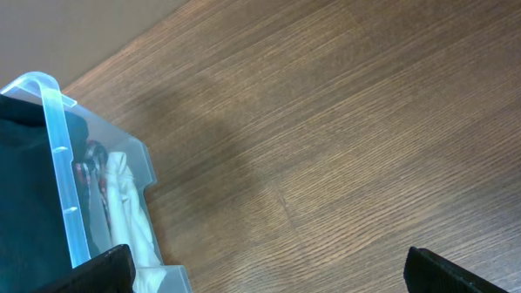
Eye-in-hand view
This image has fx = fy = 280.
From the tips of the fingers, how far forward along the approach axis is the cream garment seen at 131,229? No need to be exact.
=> 6 inches
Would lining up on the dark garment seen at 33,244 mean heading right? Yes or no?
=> no
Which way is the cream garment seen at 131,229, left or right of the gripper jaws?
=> left
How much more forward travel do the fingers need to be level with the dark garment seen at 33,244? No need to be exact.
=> 3 inches
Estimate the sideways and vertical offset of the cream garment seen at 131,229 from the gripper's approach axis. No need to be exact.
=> 6 inches left; 4 inches down
